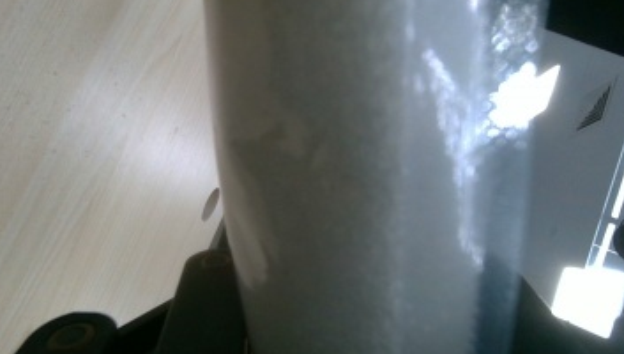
<question>Say whether the spot at pixel 621,103 sits closer to the lens than the spot at pixel 73,103 does.</question>
<answer>No</answer>
<question>Which of these two is further from the camera: the bag at 357,176, the spot at pixel 135,303?</question>
<answer>It's the spot at pixel 135,303.</answer>
<question>Figure out whether the spot at pixel 121,38 or the spot at pixel 204,78 is nearer the camera.</question>
<answer>The spot at pixel 121,38 is closest.</answer>
<question>Is the spot at pixel 585,92 nearer the camera than the spot at pixel 204,167, or is it the reverse?</question>
<answer>The spot at pixel 204,167 is the nearer one.</answer>
